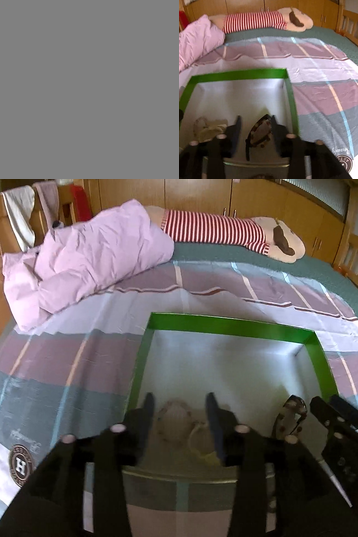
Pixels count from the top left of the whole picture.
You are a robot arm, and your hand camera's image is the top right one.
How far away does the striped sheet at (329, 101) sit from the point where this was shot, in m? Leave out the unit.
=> 0.256
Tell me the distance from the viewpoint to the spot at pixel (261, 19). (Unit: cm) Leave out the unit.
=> 66.2
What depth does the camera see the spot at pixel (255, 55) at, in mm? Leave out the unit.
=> 408
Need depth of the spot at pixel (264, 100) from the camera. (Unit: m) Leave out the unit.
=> 0.258
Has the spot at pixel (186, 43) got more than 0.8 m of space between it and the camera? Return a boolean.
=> false
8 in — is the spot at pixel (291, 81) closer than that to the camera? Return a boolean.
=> false
